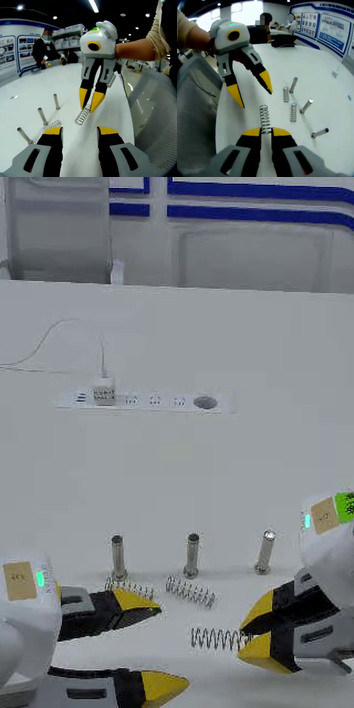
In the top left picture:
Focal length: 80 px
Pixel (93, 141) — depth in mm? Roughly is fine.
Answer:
151
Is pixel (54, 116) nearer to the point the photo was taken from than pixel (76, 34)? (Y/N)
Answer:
Y
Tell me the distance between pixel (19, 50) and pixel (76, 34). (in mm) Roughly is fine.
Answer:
1929
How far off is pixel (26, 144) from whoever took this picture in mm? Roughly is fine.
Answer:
109
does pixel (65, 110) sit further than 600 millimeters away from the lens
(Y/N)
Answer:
N
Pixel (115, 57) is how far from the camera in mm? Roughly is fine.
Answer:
168
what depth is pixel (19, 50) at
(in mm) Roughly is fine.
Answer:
1336
